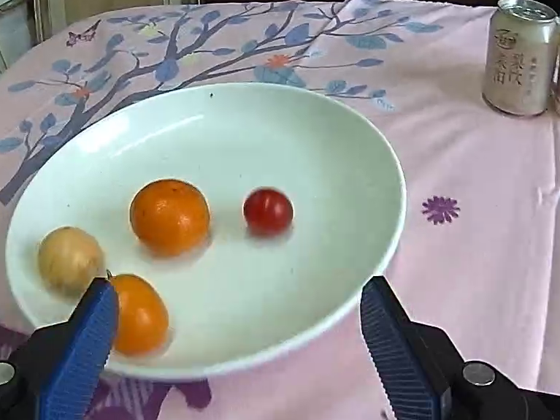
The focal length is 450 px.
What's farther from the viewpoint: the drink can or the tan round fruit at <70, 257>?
the drink can

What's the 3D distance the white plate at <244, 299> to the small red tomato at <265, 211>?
2.2 inches

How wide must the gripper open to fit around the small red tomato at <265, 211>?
1.2 inches

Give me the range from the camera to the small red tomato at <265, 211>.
10.6 inches

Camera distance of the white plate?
9.6 inches

